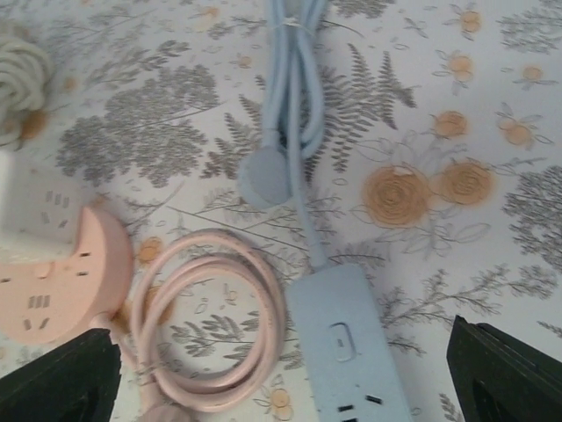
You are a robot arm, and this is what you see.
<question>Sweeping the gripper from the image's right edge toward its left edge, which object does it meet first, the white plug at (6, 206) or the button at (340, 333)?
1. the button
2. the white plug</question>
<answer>1</answer>
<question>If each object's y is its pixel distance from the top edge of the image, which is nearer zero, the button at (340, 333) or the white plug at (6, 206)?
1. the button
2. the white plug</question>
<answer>2</answer>
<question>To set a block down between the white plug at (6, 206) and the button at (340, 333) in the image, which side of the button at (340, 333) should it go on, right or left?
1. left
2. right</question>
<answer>1</answer>
